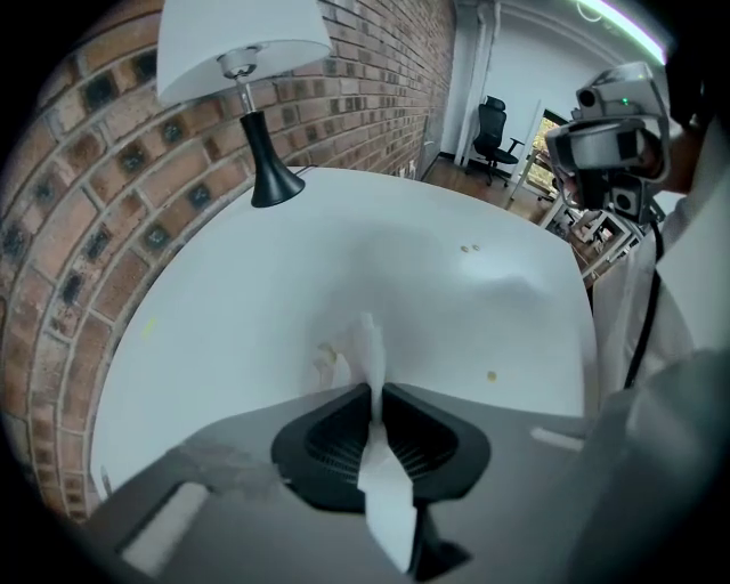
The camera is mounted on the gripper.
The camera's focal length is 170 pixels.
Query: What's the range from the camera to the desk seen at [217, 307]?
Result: I'd say 14.3 centimeters.
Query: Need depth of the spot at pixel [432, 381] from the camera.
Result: 11.1 centimeters or so.
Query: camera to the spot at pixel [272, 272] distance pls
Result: It's 16.2 centimeters away.
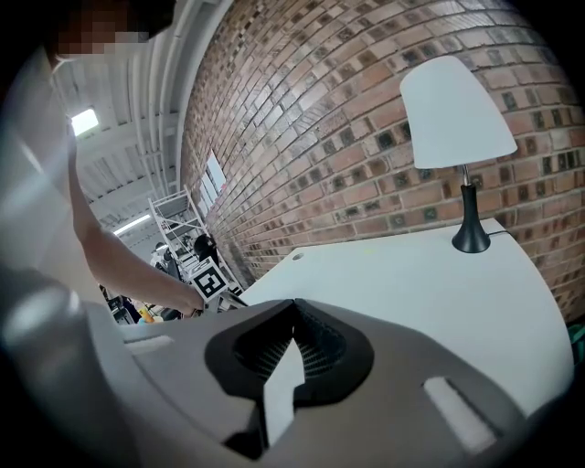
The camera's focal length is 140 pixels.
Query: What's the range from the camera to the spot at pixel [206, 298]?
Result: I'd say 24.4 centimeters.
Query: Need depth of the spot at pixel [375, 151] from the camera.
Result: 33.1 centimeters or so.
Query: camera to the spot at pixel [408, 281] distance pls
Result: It's 22.3 centimeters away.
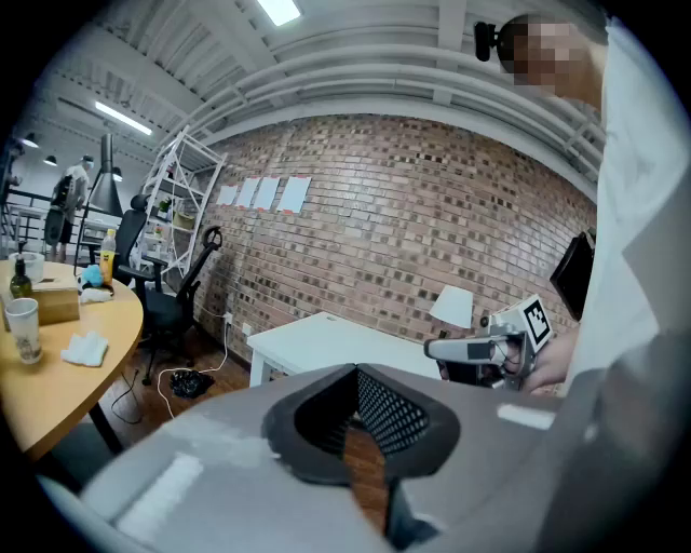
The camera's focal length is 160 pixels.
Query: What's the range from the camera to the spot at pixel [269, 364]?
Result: I'd say 45.1 centimeters.
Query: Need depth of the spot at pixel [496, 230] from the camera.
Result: 78.0 centimeters or so.
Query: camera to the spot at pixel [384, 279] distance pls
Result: It's 94.6 centimeters away.
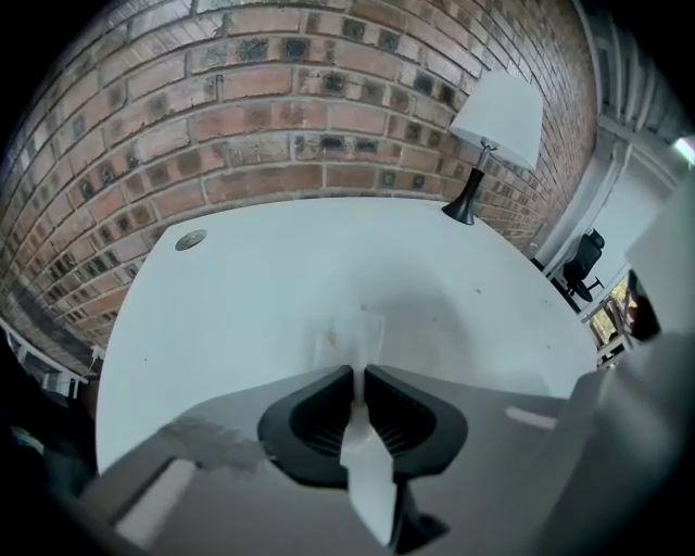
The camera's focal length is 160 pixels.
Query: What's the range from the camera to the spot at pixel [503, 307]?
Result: I'd say 18.0 centimeters.
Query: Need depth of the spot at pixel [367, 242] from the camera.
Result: 23.4 centimeters or so.
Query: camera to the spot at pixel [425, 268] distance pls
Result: It's 21.1 centimeters away.
